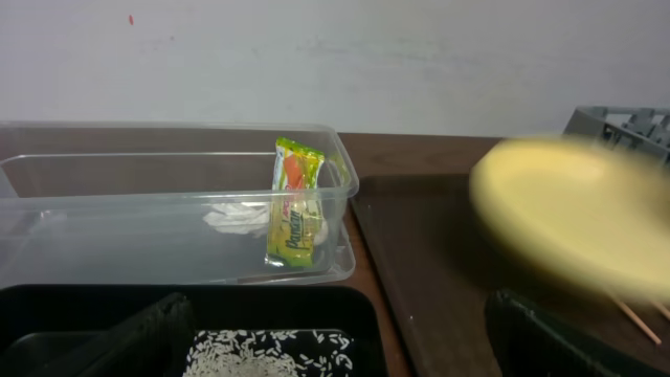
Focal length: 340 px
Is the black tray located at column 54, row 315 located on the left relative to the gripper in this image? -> Yes.
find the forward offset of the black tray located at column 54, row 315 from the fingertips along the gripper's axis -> 11 cm from the fingertips.
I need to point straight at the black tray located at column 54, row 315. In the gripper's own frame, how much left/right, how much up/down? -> Move the gripper 20 cm to the left and 12 cm down.
